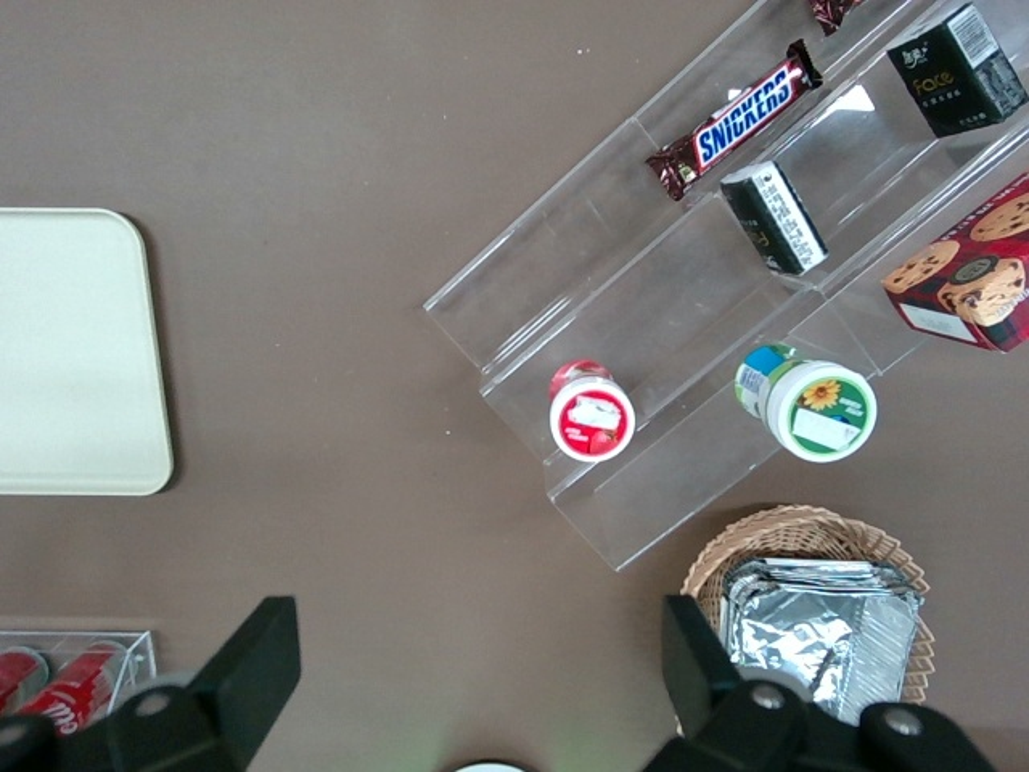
I'd like to know the width of the green-and-white lid at pixel (x=820, y=410). In centimeters, please.
Answer:
5.4 centimetres.
How far is the green-and-white lid at pixel (x=820, y=410) from me, looking through this camera? In centimeters, please.
Answer:
33.6 centimetres.
